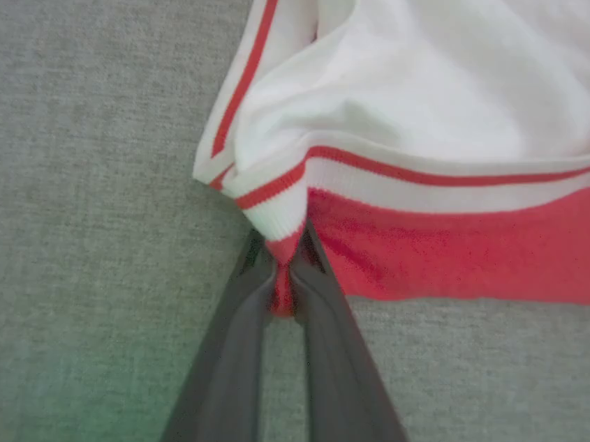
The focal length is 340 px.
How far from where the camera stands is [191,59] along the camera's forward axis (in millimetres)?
99

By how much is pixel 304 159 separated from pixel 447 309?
6.1 centimetres

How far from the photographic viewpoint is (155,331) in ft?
0.298

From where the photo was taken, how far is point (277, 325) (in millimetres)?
96

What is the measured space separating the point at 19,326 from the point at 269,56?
0.339ft

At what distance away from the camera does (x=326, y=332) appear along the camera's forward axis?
0.069 meters

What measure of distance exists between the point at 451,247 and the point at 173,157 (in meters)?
0.085

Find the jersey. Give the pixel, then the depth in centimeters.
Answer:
(523,253), 10.7 centimeters

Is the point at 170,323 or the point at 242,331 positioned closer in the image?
the point at 242,331

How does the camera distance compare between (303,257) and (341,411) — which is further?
(303,257)

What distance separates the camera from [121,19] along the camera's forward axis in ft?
0.316

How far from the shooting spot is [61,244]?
0.088 meters

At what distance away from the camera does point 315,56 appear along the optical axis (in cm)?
9.5

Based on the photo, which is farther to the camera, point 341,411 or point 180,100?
point 180,100

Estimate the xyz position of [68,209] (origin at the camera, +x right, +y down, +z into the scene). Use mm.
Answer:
(-63, -3, 89)

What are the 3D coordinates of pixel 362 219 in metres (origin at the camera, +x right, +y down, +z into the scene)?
(0.019, -0.001, 0.098)

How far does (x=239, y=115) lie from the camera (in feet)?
0.296

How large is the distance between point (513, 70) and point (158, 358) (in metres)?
0.132
